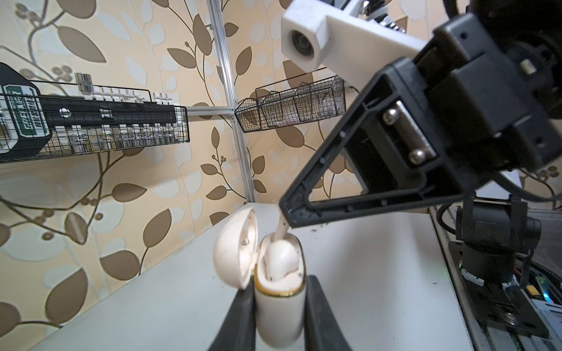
- Quick one: the point at (199, 245) or the cream oval plastic charging case at (279, 310), which is farther out from the camera?
- The point at (199, 245)
- Distance from camera: which is greater, the point at (294, 218) or the cream stemmed plastic earbud at (281, 254)?
- The point at (294, 218)
- i need the depth for the point at (425, 313)
- 31.6 cm
- In terms of depth, which comes first from the camera: the point at (406, 192) or the point at (75, 159)?
- The point at (406, 192)
